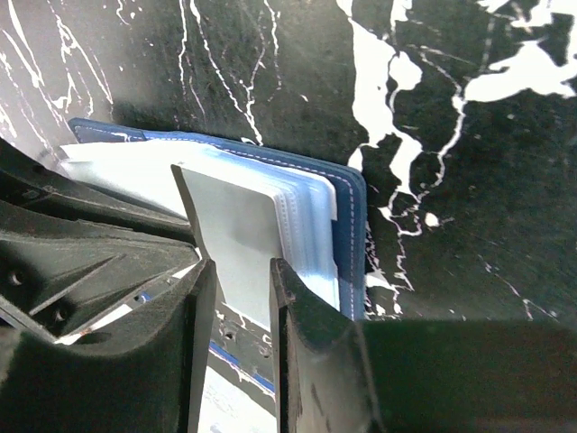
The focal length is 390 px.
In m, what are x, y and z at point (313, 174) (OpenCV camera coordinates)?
(0.008, -0.014, 0.129)

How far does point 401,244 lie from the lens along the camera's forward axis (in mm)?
129

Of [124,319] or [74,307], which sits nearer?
[124,319]

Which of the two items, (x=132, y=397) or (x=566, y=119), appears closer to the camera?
(x=132, y=397)

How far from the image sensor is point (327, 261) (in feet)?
0.49

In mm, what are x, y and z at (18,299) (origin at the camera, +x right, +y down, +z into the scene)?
(-117, 36, 159)

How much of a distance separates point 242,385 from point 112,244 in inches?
8.44

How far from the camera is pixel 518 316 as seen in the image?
4.67 inches

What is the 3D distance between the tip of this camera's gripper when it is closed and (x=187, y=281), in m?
0.04

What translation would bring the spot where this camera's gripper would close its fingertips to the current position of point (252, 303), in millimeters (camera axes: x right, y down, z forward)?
(1, 24, 46)

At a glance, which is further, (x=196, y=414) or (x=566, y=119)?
(x=196, y=414)

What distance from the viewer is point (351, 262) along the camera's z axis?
0.14m

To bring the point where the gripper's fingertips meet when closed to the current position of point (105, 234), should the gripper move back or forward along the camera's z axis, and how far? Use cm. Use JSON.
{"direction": "forward", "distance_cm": 1.9}

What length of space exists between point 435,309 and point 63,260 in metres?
0.15

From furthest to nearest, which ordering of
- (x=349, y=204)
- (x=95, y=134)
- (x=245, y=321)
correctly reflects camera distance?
(x=245, y=321), (x=95, y=134), (x=349, y=204)

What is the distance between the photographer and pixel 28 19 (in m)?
0.18

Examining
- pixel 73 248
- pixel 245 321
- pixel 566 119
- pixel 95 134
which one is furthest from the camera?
pixel 245 321

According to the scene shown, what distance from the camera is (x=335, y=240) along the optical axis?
0.465ft

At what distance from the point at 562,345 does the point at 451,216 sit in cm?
8.1

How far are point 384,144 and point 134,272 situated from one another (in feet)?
0.44

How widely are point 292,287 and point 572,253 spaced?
2.70 inches

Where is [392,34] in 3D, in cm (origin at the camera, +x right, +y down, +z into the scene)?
(2.4, -4.1, 9.1)

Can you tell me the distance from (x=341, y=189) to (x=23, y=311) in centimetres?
14.5

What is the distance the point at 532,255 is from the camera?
104 millimetres

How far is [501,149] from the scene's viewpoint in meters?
0.09

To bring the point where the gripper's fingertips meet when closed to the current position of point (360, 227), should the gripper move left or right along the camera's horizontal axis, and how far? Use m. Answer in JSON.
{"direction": "right", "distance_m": 0.042}

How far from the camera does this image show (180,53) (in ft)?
0.44
